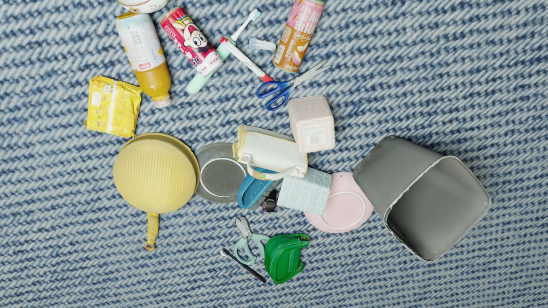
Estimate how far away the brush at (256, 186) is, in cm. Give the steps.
Edges: (270, 170), (240, 207)
Actual span parallel to the image plane ≈ 11.3 cm
Span in pixels = √((270 − 240)² + (207 − 170)²) = 48 px
Focal length ≈ 390 px
Distance from the camera = focal length × actual span ÷ span in pixels = 390 × 11.3 ÷ 48 = 91.8 cm
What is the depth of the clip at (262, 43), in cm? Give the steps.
Edges: (248, 42), (276, 45)
Actual span parallel to the image plane ≈ 5.7 cm
Span in pixels = √((276 − 248)² + (45 − 42)²) = 28 px
Distance from the camera = focal length × actual span ÷ span in pixels = 390 × 5.7 ÷ 28 = 79.4 cm
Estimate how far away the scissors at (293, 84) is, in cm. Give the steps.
Edges: (265, 104), (325, 61)
Actual span parallel to the image plane ≈ 15.9 cm
Span in pixels = √((325 − 265)² + (104 − 61)²) = 74 px
Distance from the camera = focal length × actual span ÷ span in pixels = 390 × 15.9 ÷ 74 = 83.8 cm
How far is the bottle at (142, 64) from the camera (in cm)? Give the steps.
Edges: (129, 12), (164, 107)
Actual span parallel to the image plane ≈ 20.3 cm
Span in pixels = √((164 − 129)² + (107 − 12)²) = 101 px
Distance from the camera = focal length × actual span ÷ span in pixels = 390 × 20.3 ÷ 101 = 78.4 cm
